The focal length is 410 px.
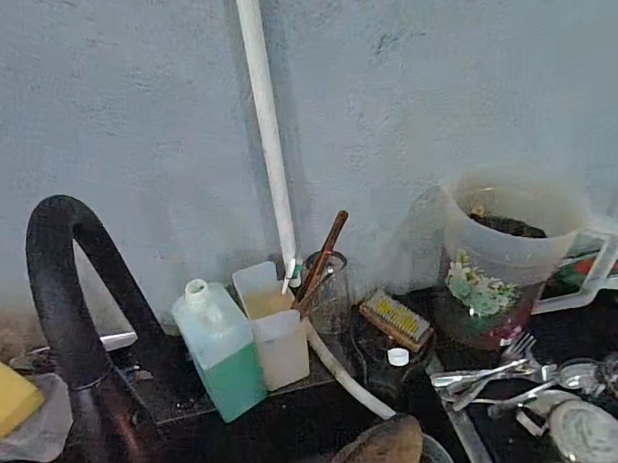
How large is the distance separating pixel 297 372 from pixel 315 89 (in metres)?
0.391

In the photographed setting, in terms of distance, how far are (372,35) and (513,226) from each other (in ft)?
1.118

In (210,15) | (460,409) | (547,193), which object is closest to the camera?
(210,15)

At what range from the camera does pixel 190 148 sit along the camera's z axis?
484mm

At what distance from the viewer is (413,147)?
1.813 feet

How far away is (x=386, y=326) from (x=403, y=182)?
218 millimetres

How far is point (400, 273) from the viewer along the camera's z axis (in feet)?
2.234

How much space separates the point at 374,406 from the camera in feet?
1.909

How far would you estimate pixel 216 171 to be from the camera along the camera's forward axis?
20.02 inches

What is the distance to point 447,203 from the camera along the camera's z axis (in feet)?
1.874

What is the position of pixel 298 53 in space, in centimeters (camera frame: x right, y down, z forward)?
(-1.1, -18.5, 43.2)

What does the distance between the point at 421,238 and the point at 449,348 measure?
0.581 feet

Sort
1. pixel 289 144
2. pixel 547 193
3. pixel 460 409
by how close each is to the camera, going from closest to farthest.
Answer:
pixel 289 144 < pixel 460 409 < pixel 547 193

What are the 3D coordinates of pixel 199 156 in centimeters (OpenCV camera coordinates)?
(-13.0, -8.9, 49.2)

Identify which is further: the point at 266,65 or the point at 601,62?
the point at 601,62

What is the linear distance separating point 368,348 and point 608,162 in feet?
1.536

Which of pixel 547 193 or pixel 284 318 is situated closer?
pixel 284 318

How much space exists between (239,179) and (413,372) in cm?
36.5

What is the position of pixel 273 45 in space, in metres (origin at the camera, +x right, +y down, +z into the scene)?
(-0.036, -0.188, 0.418)

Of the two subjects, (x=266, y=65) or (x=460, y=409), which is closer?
(x=266, y=65)

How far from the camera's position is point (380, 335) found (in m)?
0.625

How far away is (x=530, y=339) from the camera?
2.055 ft

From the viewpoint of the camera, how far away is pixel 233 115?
1.522 ft
